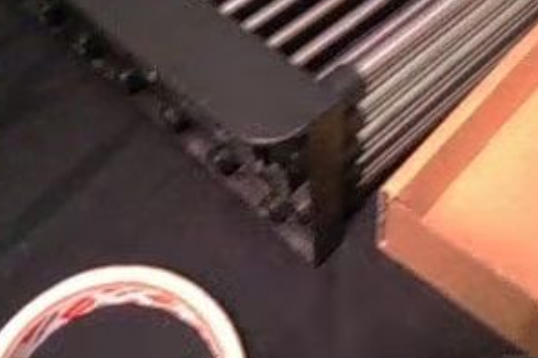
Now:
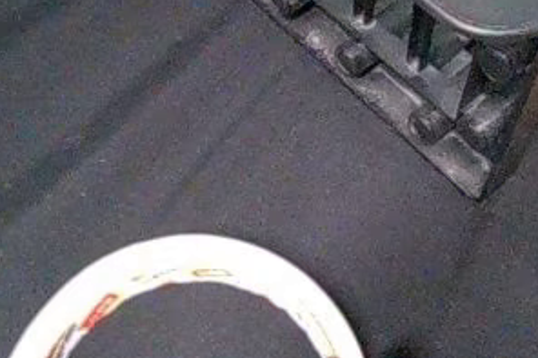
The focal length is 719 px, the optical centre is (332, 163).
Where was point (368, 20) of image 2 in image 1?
[227, 132]
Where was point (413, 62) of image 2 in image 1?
[259, 162]
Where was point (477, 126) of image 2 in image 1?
[298, 206]
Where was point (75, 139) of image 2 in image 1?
[6, 233]
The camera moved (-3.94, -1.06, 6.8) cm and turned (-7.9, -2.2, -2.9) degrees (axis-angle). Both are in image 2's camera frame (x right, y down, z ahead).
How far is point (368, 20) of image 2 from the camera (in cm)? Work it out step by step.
Match in image 1: (227, 132)
Lens distortion: small
Corrected for the turn = (227, 132) rotated by (7.9, 2.2, 2.9) degrees = (258, 27)
Disparity in x = 258 - 368 = -110 px
Pixels from centre = 258 - 332 = -74 px
Depth = (focal length * move right - pixels from centre * move ahead) / disparity = (719 * (-3.94) - (-74) * 6.8) / (-110) = (-2832.86 - (-503.2)) / (-110) = -2329.66 / (-110) = 21.2 cm
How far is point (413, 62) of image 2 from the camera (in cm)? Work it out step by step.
Match in image 1: (259, 162)
Lens distortion: small
Corrected for the turn = (259, 162) rotated by (7.9, 2.2, 2.9) degrees = (289, 59)
Disparity in x = 289 - 413 = -124 px
Pixels from centre = 289 - 332 = -43 px
Depth = (focal length * move right - pixels from centre * move ahead) / disparity = (719 * (-3.94) - (-43) * 6.8) / (-124) = (-2832.86 - (-292.4)) / (-124) = -2540.46 / (-124) = 20.5 cm
